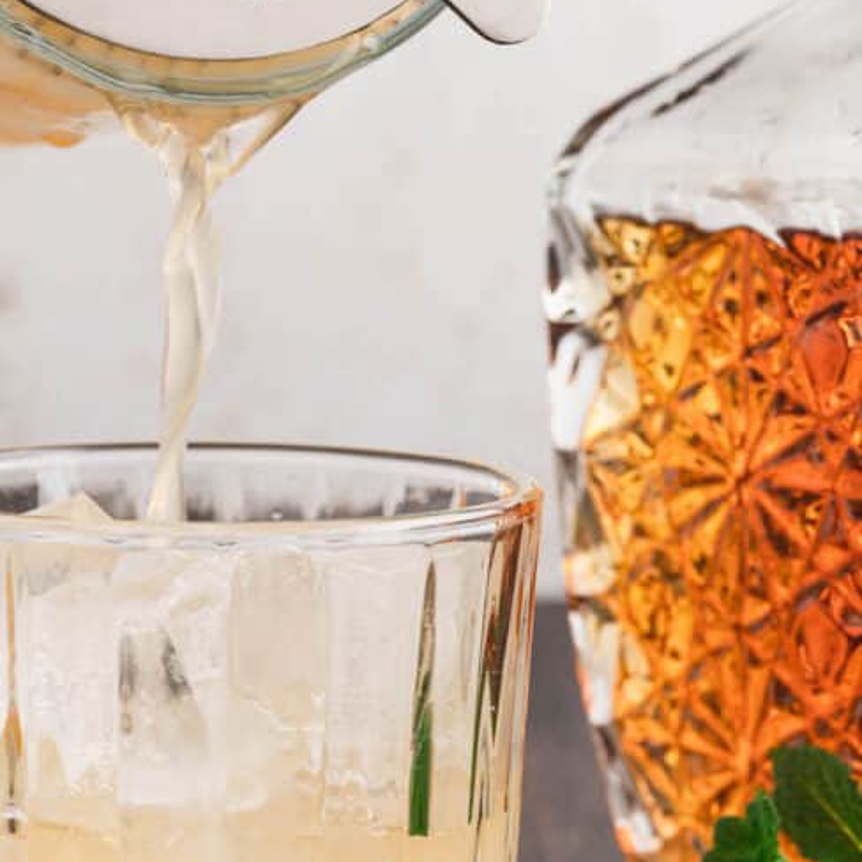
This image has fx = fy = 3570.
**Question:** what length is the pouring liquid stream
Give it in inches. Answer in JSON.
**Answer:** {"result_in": 2.1}

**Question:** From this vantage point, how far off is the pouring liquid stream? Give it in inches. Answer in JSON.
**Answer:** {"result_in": 18.8}

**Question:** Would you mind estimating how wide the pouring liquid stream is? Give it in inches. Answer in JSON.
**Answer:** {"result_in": 0.3}

